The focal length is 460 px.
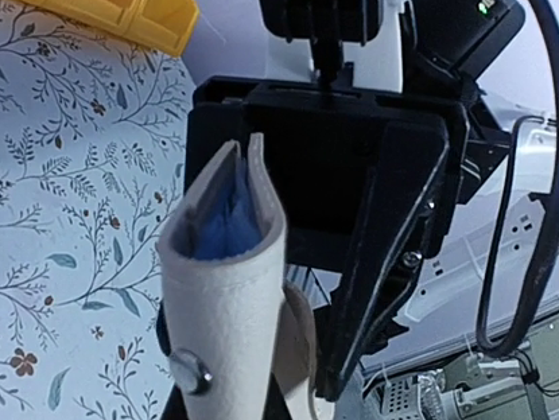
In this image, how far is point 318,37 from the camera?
0.12m

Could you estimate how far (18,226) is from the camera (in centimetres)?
26.2

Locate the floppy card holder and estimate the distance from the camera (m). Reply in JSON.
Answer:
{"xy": [226, 341], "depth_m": 0.054}

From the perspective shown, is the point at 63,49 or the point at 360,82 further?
the point at 63,49

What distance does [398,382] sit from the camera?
2.858ft

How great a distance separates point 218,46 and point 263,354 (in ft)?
2.25

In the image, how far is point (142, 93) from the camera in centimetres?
48.6

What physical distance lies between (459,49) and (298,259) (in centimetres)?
12.4

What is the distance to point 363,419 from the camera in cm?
73.1

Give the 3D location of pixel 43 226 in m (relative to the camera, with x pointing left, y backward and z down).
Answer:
(0.159, -0.284, 0.014)

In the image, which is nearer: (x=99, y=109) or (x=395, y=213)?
(x=395, y=213)

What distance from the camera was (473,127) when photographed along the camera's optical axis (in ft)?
0.86

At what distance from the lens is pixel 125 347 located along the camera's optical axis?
313 mm

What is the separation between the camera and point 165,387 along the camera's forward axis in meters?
0.34

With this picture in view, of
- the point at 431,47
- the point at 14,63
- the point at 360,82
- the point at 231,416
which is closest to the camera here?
the point at 231,416

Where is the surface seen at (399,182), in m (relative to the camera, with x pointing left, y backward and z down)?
(-0.033, -0.125, -0.007)

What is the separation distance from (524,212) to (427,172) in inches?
14.47

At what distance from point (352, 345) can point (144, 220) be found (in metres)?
0.33
